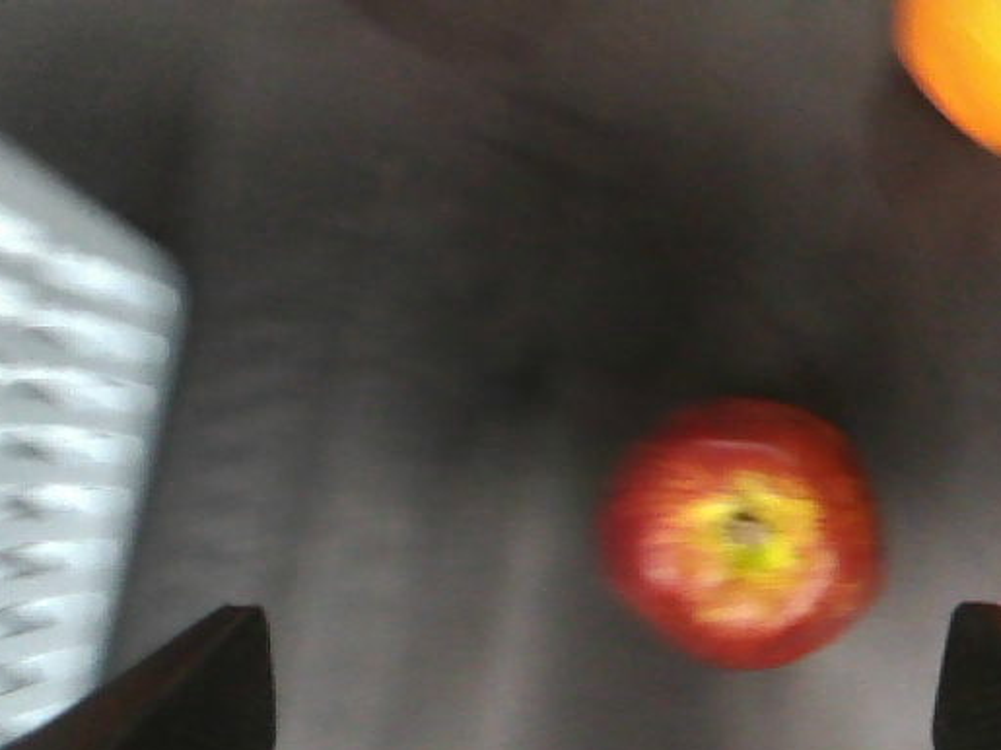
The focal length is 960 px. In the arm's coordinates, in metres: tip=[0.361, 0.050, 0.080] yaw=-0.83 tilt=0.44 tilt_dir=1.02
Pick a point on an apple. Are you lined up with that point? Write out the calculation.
Apple: at (739, 539)
Spot straight below the gripper: (658, 594)
Gap right in the image ~ 0.019 m
Gap up in the image ~ 0.013 m
Image right, in the arm's axes = (cos(yaw), sin(yaw)) = (cos(-0.83), sin(-0.83)) = (0.675, -0.738)
Image up, in the arm's axes = (-sin(yaw), cos(yaw)) = (0.738, 0.675)
Move = gap right * image right + gap up * image up = 0.019 * (0.675, -0.738) + 0.013 * (0.738, 0.675) = (0.022, -0.005) m
New position = tip + move = (0.361, 0.050) + (0.022, -0.005) = (0.383, 0.045) m
Distance to move = sqrt(0.022**2 + (-0.005)**2) = 0.023 m
Lined up (within 0.02 m)? 0.023 >= 0.02, so no
